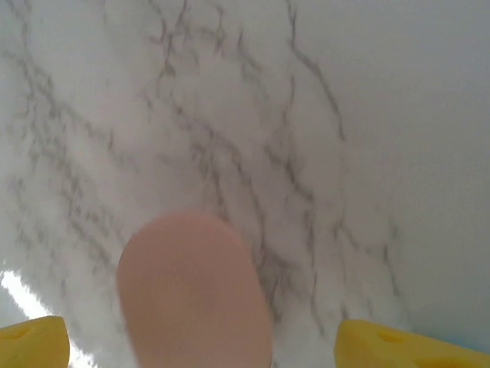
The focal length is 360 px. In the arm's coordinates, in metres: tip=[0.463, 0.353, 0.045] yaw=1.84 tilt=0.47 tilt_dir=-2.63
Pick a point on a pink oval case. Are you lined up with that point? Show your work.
Pink oval case: pixel (196, 309)
Spot straight below the gripper: (204, 325)
Offset right in the picture ≈ -0.002 m
Offset up in the picture ≈ 0.004 m
Picture right, in the arm's axes = (cos(yaw), sin(yaw)) = (cos(1.84), sin(1.84)) = (-0.266, 0.964)
Picture up, in the arm's axes = (-sin(yaw), cos(yaw)) = (-0.964, -0.266)
Move = offset right × picture right + offset up × picture up = -0.002 × (-0.266, 0.964) + 0.004 × (-0.964, -0.266) = (-0.003, -0.003) m
Goal = tip + move = (0.463, 0.353) + (-0.003, -0.003) = (0.460, 0.350) m
Length of the move = √((-0.003)² + (-0.003)²) = 0.004 m
Lined up (within 0.02 m)? 0.004 < 0.02, so yes
